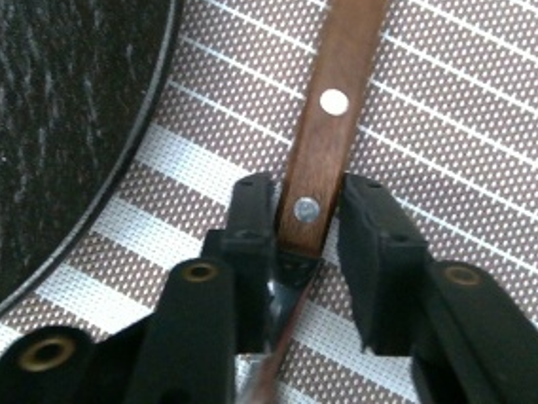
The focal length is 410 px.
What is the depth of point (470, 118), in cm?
11.4
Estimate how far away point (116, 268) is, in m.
0.115
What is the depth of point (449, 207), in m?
0.113
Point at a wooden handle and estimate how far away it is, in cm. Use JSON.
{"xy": [349, 33], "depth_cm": 9.0}
